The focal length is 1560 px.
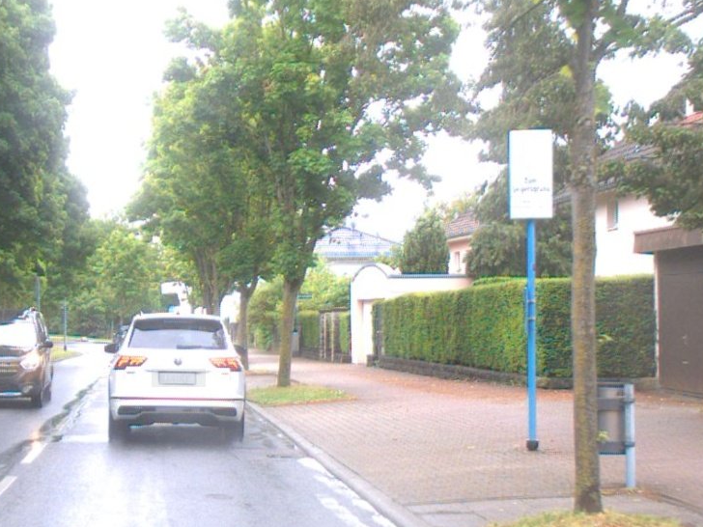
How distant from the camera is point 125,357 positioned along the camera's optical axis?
19.5m

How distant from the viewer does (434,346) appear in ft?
138

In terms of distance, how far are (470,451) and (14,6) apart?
68.1 ft

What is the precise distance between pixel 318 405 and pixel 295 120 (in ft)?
31.4

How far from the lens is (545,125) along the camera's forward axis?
21.3 metres

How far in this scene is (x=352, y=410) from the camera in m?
25.1

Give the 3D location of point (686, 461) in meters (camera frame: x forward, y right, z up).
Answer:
(15.02, 3.14, -1.79)

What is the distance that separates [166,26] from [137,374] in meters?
17.2

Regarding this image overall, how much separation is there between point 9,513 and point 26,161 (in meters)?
25.1

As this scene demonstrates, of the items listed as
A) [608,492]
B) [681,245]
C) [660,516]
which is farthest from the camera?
[681,245]

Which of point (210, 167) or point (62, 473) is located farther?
point (210, 167)

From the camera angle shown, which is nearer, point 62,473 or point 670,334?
point 62,473

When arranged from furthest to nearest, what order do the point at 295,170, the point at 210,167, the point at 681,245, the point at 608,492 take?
the point at 210,167
the point at 295,170
the point at 681,245
the point at 608,492

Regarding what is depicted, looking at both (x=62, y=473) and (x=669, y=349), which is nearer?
(x=62, y=473)

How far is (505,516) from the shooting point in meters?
11.8

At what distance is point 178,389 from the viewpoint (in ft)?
63.3

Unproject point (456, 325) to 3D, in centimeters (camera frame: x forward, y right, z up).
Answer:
(3911, 259, -148)

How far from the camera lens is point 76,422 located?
2385 cm

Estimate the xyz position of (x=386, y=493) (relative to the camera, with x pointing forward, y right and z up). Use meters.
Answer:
(13.83, 0.31, -1.95)

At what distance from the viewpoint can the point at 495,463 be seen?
15.7m

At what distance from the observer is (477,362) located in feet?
122

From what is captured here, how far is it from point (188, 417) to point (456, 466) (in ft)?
16.2

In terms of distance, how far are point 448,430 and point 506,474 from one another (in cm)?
513
